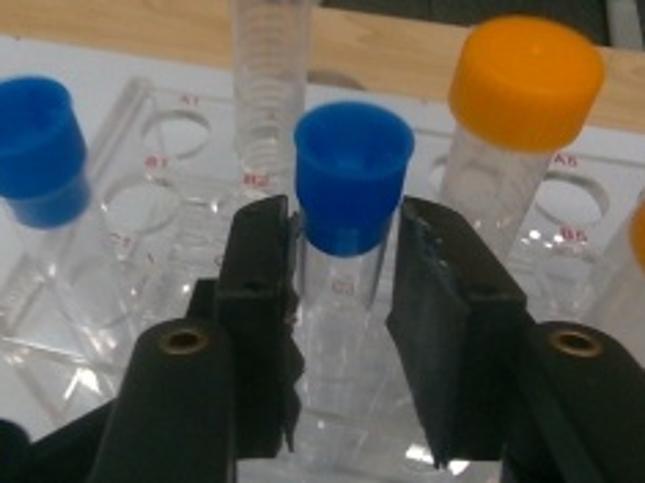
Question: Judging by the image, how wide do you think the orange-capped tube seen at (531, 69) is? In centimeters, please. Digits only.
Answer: 1.8

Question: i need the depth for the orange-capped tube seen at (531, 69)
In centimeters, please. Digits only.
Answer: 8.5

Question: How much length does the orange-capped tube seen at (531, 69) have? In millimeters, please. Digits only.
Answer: 33

